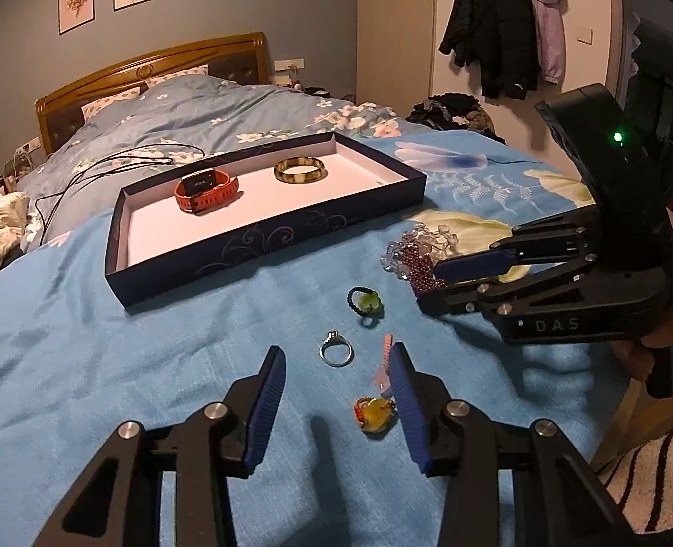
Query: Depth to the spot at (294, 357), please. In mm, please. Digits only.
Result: 168
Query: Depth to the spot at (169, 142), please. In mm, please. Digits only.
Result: 813
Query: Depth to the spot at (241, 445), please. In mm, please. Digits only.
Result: 66
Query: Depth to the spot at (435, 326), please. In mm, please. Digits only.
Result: 185
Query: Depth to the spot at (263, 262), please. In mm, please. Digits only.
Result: 232
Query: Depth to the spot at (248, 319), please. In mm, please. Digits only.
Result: 189
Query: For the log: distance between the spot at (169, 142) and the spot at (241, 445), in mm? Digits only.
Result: 1021
